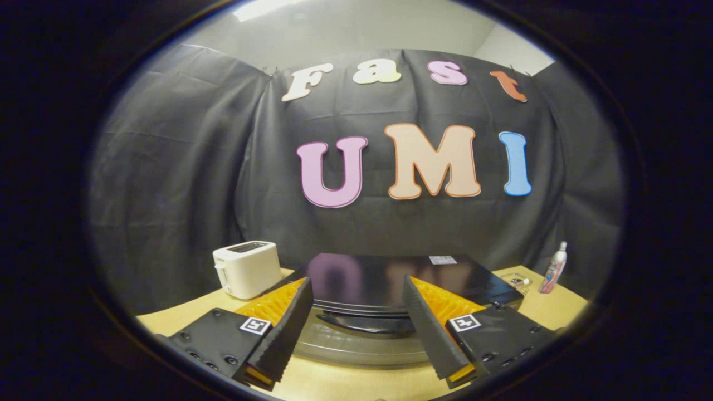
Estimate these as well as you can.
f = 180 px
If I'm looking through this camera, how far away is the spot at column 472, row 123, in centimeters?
55.5 centimeters
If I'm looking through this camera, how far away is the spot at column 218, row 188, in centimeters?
65.0 centimeters
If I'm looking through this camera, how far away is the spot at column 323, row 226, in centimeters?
69.6 centimeters
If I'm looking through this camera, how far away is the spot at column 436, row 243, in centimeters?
60.7 centimeters
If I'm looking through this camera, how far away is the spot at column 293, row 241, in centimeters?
72.7 centimeters
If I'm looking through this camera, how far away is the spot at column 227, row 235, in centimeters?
68.9 centimeters
